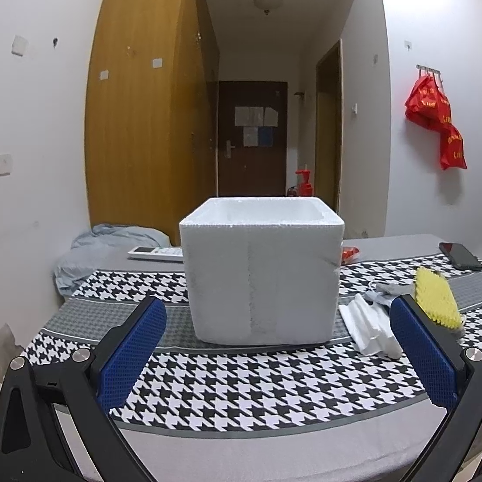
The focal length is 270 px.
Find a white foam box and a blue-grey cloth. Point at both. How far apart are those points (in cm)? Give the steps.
White foam box: pixel (262, 262), depth ~ 28.4 cm
Blue-grey cloth: pixel (92, 246), depth ~ 121.3 cm
Offset across the image ~ 100.4 cm
Depth offset = 121.3 - 28.4 = 92.9 cm
Distance = sqrt(offset across the image**2 + depth offset**2) = sqrt(100.4**2 + 92.9**2) = 136.8 cm
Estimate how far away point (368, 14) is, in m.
1.43
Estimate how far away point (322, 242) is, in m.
0.28
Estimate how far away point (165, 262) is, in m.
0.56
